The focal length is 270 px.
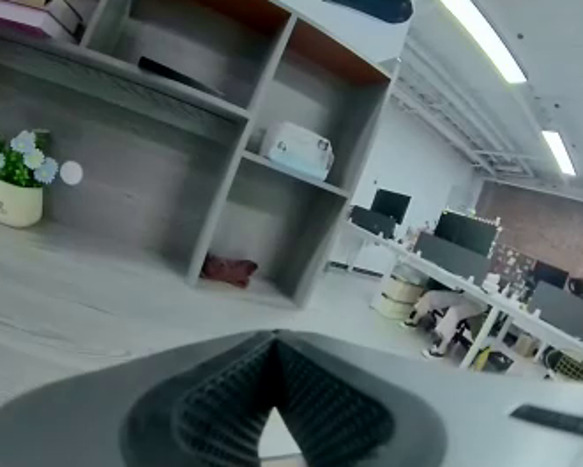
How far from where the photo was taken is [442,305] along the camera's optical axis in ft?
8.087

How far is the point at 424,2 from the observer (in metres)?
1.572

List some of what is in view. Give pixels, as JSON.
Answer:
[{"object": "small flower pot", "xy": [11, 197]}]

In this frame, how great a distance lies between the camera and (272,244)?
0.634m

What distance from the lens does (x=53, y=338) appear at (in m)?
0.217

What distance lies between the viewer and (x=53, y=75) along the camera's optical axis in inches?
13.11

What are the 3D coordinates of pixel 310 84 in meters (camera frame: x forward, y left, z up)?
(0.539, -0.046, 0.334)

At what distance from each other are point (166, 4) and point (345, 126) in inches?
18.32

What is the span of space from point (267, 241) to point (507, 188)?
18.028 feet

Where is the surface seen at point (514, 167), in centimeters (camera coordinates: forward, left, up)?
(380.8, -389.4, 104.0)

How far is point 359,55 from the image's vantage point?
44.2 cm

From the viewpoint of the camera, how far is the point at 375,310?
2.766m

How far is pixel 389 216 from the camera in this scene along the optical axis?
3.007 metres

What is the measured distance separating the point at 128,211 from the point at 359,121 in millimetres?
533

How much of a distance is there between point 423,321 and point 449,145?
9.682ft

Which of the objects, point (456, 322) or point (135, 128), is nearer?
point (135, 128)

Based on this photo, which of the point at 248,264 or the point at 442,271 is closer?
the point at 248,264

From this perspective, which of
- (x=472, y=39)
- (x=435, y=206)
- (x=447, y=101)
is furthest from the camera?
(x=435, y=206)
